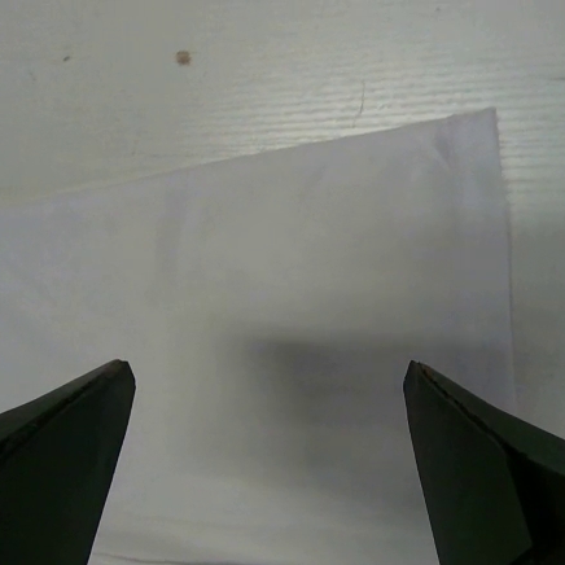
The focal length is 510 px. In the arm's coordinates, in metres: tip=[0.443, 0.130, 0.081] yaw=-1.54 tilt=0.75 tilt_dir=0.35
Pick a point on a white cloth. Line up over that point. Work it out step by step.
White cloth: at (270, 288)
Spot straight below the gripper: (319, 329)
Offset right in the image ≈ -0.021 m
Offset up in the image ≈ 0.017 m
Image right, in the arm's axes = (cos(yaw), sin(yaw)) = (cos(-1.54), sin(-1.54)) = (0.031, -1.000)
Image up, in the arm's axes = (-sin(yaw), cos(yaw)) = (1.000, 0.031)
Move = offset right * image right + offset up * image up = -0.021 * (0.031, -1.000) + 0.017 * (1.000, 0.031) = (0.016, 0.022) m
Target = tip + move = (0.443, 0.130) + (0.016, 0.022) = (0.459, 0.152) m
Distance to move = sqrt(0.016^2 + 0.022^2) = 0.027 m
Lined up before moving (within 0.02 m)? 0.027 >= 0.02, so no
